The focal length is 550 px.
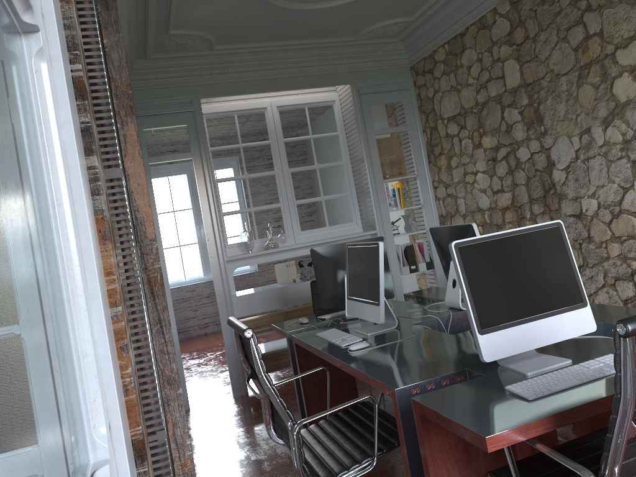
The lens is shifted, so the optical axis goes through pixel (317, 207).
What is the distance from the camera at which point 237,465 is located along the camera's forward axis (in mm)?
3347

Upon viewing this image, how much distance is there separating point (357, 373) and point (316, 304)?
2.12 m

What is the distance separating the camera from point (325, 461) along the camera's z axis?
217 cm

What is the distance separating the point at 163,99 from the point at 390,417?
3493 mm

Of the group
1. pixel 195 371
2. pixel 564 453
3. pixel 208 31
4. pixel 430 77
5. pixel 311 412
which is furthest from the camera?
pixel 195 371

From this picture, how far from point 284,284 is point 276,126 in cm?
157

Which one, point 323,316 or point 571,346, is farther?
point 323,316

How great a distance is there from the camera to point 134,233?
124 inches

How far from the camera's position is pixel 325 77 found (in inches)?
210

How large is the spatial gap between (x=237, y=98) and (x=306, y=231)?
1480 mm

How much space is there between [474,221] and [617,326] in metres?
3.80

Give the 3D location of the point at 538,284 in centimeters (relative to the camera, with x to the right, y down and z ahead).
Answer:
(79, 27, 196)

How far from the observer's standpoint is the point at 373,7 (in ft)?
14.5

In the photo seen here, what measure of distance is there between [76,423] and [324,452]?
1.98 m

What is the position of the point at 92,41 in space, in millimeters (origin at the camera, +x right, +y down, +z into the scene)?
(-343, -252, 836)

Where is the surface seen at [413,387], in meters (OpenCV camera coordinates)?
(0.34, 0.65, 1.97)

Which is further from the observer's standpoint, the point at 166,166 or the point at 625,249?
the point at 166,166

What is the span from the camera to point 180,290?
8.38 metres

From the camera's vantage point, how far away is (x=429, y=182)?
5553mm

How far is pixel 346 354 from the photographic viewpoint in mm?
2582

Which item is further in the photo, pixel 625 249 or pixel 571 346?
pixel 625 249

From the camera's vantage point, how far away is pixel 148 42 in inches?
168

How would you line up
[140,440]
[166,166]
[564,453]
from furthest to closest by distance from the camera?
[166,166] → [564,453] → [140,440]
